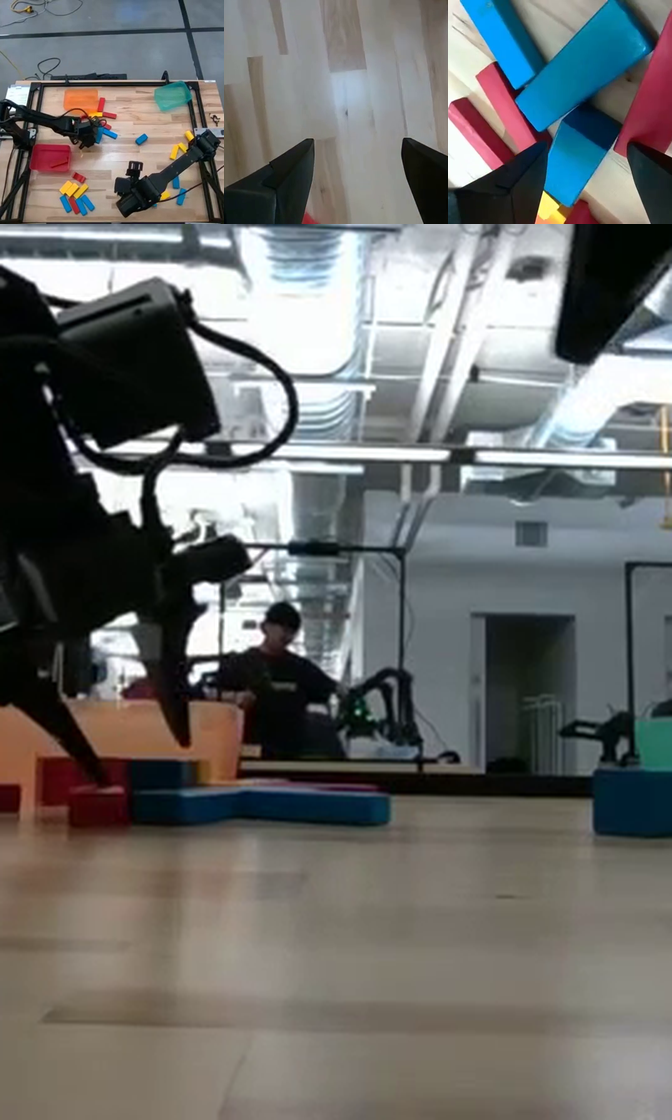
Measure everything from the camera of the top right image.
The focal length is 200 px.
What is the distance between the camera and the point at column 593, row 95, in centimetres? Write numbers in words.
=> Twelve centimetres
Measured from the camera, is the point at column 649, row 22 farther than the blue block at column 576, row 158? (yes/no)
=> No
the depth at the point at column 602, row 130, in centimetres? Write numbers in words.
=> Eleven centimetres
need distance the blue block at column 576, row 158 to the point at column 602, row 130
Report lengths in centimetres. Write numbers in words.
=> Two centimetres
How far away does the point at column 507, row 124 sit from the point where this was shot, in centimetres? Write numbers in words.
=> Sixteen centimetres
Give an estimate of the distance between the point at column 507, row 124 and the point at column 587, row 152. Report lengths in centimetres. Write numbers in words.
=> Seven centimetres
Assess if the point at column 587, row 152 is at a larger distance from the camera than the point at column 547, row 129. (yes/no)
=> No
